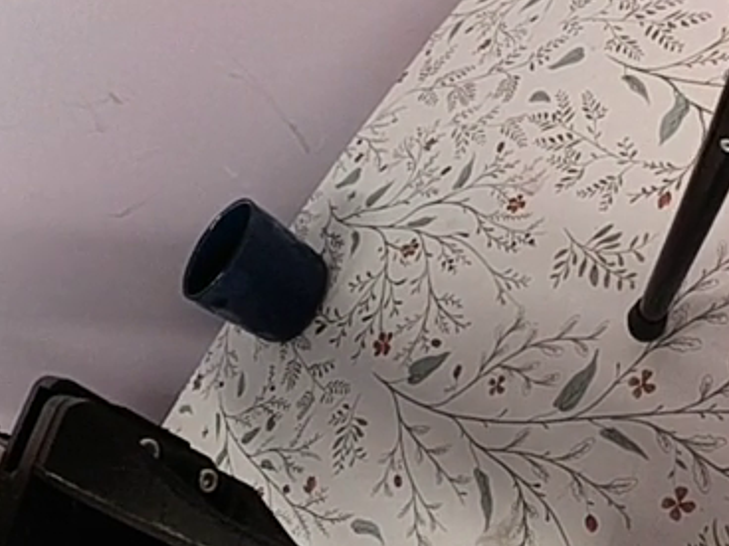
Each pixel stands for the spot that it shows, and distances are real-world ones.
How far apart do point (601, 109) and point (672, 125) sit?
0.205 feet

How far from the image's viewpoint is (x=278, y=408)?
1.640 feet

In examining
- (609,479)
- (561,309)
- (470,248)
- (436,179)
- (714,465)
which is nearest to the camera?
(714,465)

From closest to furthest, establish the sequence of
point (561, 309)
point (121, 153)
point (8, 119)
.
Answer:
point (561, 309) < point (8, 119) < point (121, 153)

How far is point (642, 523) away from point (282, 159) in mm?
546

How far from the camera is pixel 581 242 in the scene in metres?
0.365

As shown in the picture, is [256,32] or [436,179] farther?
[256,32]

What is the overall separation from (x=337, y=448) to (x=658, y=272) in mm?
254

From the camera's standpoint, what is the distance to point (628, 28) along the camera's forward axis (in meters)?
0.438

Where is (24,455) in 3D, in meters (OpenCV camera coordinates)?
(-0.088, 0.044, 0.155)

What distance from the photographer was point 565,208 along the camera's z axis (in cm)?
38.9

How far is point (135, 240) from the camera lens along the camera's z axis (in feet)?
2.165

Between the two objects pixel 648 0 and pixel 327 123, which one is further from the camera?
pixel 327 123

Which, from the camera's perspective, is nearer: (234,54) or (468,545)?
(468,545)

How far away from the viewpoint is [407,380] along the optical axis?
0.412 metres

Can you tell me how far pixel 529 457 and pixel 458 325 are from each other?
0.359 feet

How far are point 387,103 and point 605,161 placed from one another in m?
0.300

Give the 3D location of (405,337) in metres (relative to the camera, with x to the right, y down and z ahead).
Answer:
(0.026, 0.042, 0.435)

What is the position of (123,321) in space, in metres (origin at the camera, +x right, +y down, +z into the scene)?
(-0.251, 0.046, 0.675)

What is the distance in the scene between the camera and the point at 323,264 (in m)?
0.551

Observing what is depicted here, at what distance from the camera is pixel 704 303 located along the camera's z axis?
0.943 feet

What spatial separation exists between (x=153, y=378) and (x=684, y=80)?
0.586 meters

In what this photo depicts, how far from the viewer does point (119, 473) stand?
140 millimetres
